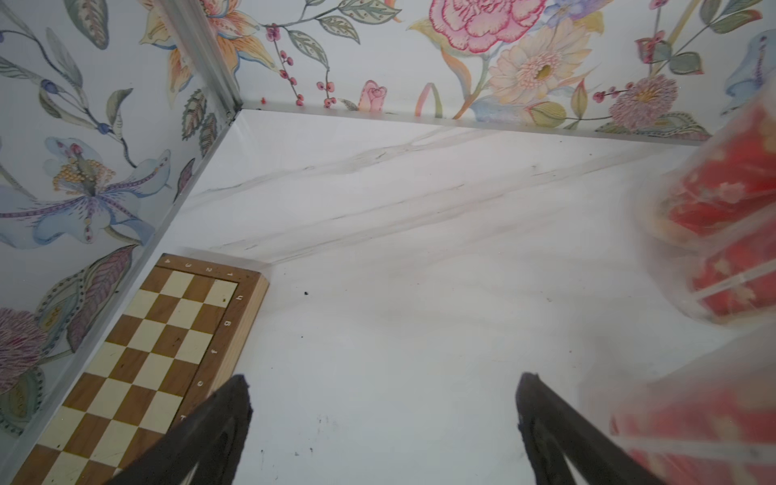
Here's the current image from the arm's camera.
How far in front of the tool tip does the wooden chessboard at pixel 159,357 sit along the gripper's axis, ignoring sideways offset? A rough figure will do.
12 centimetres.
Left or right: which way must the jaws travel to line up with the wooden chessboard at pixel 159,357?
Left.
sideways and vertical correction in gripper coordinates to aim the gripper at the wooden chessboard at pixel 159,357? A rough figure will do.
Left: 21 centimetres; down: 12 centimetres.
